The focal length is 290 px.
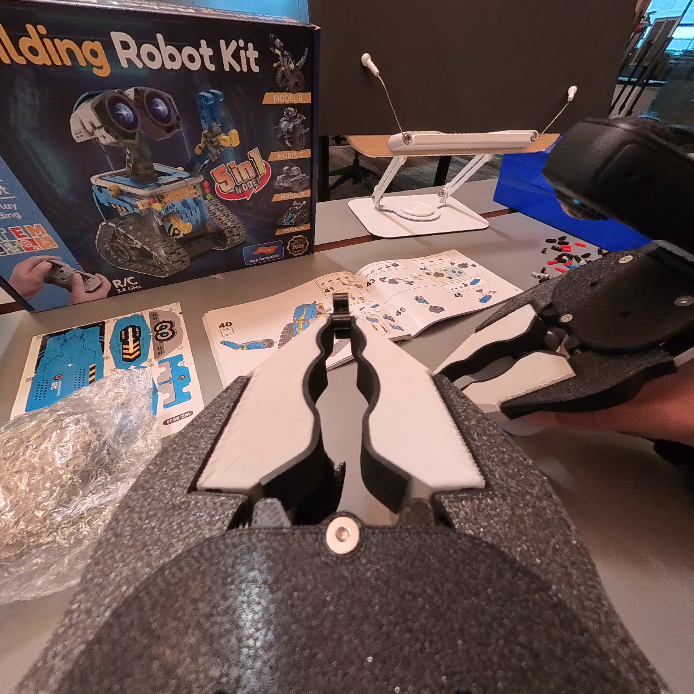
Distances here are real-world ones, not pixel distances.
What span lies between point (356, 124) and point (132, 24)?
22.1 centimetres

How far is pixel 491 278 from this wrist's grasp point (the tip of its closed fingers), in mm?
319

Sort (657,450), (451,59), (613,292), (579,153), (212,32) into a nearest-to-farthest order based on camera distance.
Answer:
(579,153), (613,292), (657,450), (212,32), (451,59)

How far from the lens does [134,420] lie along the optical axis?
0.633 feet

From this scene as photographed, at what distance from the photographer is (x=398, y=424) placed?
78 millimetres

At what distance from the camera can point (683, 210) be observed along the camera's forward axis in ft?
0.34

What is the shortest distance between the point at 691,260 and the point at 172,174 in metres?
0.37

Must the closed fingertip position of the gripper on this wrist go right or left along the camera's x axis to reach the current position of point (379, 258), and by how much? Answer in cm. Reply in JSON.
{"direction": "right", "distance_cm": 4.7}

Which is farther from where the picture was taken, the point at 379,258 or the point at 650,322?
the point at 379,258

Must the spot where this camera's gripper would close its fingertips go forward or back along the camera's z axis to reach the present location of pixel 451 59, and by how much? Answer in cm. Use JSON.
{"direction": "forward", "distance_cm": 19.4}

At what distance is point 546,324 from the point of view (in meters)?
0.19

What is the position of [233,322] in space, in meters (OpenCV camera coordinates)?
(-0.119, -0.025, 0.306)

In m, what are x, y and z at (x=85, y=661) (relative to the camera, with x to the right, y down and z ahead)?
(-0.035, 0.042, 0.039)

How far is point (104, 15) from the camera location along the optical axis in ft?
0.64

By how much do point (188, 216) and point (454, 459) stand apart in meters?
0.35

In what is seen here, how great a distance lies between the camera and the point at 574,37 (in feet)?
1.24

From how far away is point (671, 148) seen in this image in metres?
0.10

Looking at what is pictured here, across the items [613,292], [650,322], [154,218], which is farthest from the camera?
[154,218]

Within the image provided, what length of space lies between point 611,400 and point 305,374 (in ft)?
0.48

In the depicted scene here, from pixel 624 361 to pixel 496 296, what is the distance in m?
0.24

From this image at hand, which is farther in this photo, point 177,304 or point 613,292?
point 177,304

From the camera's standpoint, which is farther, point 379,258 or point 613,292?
point 379,258

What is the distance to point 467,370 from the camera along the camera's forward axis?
0.21 metres

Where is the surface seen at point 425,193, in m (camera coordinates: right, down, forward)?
(0.166, -0.325, 0.618)

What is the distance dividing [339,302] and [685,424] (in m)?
0.18

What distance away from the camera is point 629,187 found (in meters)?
0.10

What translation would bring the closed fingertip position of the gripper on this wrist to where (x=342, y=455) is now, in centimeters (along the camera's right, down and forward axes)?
(-0.3, 9.5, 6.2)
